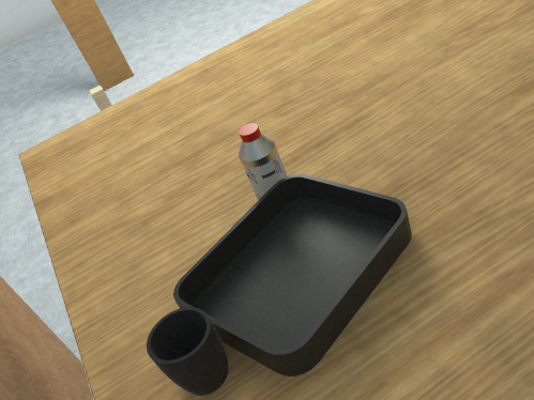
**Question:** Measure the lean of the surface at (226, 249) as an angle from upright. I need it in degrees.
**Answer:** 0

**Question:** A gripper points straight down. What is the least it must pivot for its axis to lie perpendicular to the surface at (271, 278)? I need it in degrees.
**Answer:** 0

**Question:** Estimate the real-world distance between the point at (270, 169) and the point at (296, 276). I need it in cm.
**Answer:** 18

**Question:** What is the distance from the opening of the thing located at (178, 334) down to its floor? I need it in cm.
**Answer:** 8

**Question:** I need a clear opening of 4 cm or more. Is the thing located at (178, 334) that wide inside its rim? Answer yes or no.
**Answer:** yes

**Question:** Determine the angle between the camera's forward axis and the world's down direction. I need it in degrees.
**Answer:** 54

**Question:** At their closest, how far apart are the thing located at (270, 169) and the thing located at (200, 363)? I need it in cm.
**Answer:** 27

